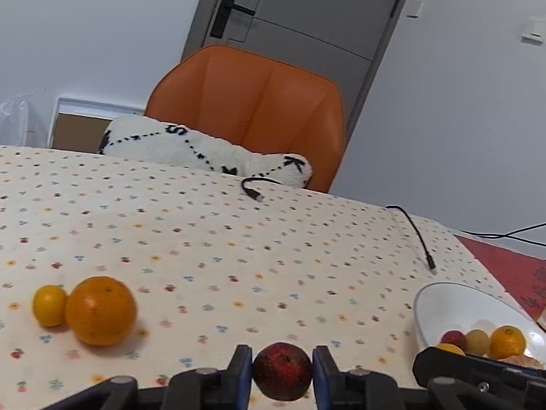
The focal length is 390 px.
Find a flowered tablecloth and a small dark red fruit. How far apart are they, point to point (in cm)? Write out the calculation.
Flowered tablecloth: at (196, 249), depth ≈ 33.7 cm
Small dark red fruit: at (282, 371), depth ≈ 13.5 cm
Difference across the image ≈ 9.3 cm
Depth difference = 33.7 - 13.5 = 20.2 cm
Total distance = √(difference across the image² + depth difference²) = √(9.3² + 20.2²) = 22.2 cm
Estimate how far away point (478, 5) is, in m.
1.094
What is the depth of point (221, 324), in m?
0.266
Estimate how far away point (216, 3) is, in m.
1.323
